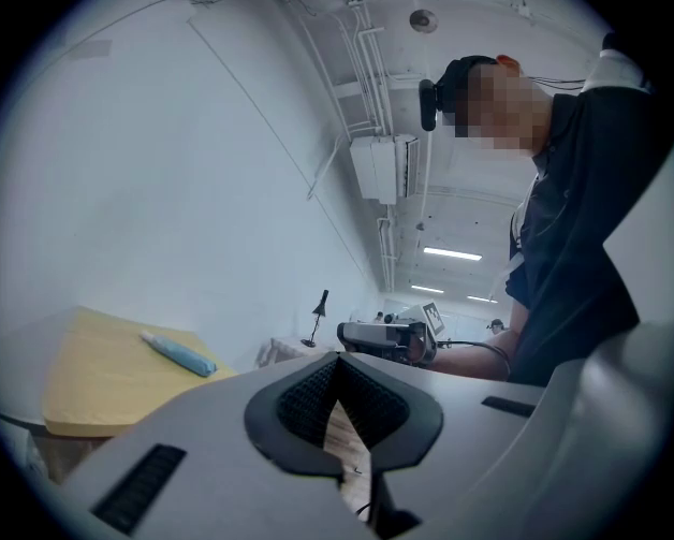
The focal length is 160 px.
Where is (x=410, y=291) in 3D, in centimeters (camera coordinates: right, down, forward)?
(311.2, 91.0, 648.9)

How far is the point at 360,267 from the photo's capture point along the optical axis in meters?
3.386

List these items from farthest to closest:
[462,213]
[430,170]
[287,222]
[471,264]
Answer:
[471,264] > [462,213] > [430,170] > [287,222]

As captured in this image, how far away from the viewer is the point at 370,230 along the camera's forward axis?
3.711 metres

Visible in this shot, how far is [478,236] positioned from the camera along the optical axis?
320.0 centimetres

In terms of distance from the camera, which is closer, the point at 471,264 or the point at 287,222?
the point at 287,222

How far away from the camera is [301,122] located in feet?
3.660

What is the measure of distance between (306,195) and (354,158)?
0.864 m

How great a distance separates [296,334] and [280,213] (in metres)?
1.228

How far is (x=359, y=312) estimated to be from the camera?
386.8 centimetres

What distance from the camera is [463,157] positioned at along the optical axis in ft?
5.402

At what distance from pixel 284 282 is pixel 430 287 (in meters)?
6.365

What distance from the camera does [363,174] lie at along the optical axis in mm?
1911

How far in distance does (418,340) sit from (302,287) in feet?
4.870

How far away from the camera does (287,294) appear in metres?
1.424

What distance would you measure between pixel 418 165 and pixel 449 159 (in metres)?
0.632

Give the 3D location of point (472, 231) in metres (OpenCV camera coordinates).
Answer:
(3.198, -0.916, 3.118)

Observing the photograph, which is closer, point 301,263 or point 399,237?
point 301,263

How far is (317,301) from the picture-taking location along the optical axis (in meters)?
1.951

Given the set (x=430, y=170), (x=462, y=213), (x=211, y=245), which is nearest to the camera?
(x=211, y=245)

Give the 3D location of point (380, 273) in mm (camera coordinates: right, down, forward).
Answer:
(1491, 111, 5449)

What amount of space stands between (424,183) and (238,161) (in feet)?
8.858

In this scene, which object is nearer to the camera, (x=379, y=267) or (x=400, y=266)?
(x=379, y=267)
